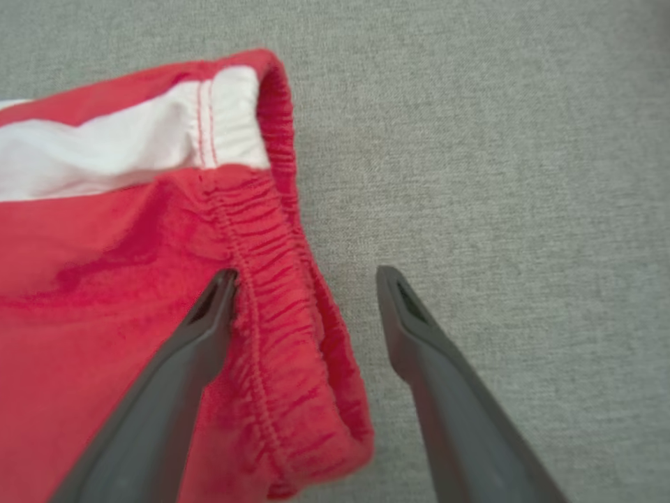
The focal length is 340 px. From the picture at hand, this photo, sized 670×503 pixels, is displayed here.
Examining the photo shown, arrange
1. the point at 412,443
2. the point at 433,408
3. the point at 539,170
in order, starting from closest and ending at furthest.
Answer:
the point at 433,408 < the point at 412,443 < the point at 539,170

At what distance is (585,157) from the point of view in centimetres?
13.7

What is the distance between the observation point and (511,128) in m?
0.140

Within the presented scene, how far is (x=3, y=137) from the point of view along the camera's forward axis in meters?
0.093

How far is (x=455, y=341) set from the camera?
0.392ft

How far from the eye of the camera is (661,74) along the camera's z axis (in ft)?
0.487

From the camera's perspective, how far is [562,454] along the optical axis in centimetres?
11.4

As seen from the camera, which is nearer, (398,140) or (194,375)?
(194,375)

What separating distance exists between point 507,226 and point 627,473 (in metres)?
0.085

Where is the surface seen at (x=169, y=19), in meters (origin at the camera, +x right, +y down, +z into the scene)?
(-0.079, -0.111, 0.154)

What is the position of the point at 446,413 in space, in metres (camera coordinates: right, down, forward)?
(0.021, 0.031, 0.068)

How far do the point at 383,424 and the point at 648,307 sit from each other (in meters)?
0.097

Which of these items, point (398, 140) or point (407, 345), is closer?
point (407, 345)

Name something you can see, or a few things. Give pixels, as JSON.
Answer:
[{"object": "red cloth", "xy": [20, 279]}]

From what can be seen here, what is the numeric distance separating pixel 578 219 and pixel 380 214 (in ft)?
0.227

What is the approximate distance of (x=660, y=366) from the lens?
12.1 centimetres

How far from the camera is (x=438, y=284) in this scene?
0.124 metres

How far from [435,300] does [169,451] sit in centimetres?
9.2
